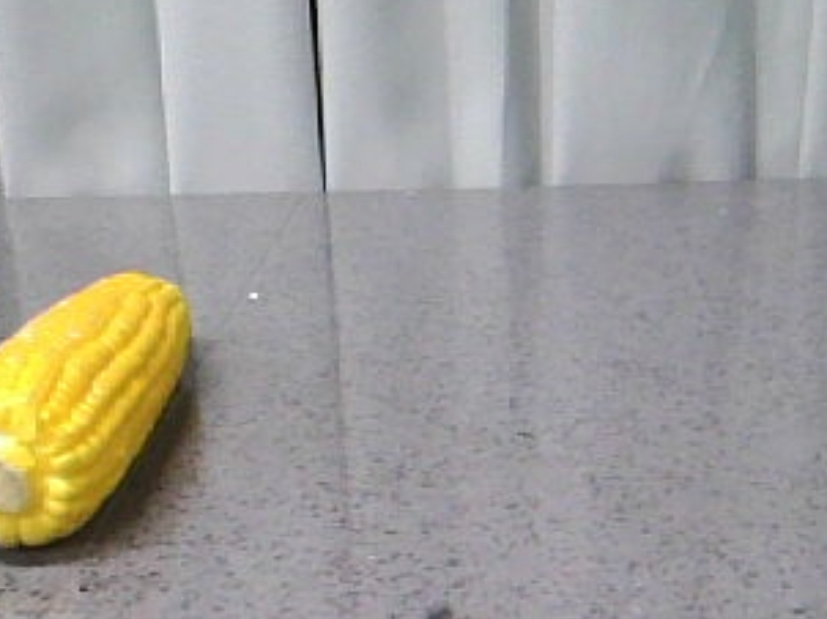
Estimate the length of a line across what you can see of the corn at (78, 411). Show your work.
True size ≈ 5.2 cm
Endpoints: (8, 341), (130, 463)
Size in pixels = √((130 - 8)² + (463 - 341)²) = 173 px
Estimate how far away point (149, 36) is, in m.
0.77
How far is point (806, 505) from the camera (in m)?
0.38
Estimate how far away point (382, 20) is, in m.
0.75
